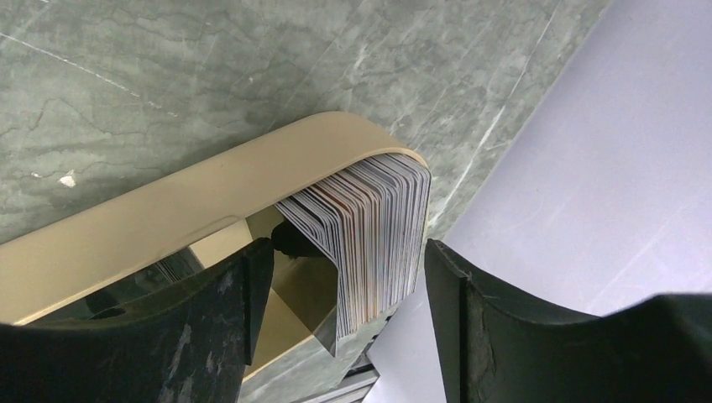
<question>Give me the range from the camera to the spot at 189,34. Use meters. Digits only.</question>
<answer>0.117</answer>
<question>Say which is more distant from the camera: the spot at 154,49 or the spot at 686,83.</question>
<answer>spot at 686,83</answer>
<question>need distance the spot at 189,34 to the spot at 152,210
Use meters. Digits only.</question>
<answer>0.059</answer>
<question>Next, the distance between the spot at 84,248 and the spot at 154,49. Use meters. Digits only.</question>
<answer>0.066</answer>
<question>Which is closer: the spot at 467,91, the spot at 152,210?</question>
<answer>spot at 152,210</answer>
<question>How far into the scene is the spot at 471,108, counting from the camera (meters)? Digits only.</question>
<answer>0.227</answer>
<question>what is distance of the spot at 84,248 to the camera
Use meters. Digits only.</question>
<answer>0.112</answer>
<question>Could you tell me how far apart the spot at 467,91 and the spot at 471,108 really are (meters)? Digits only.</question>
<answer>0.015</answer>
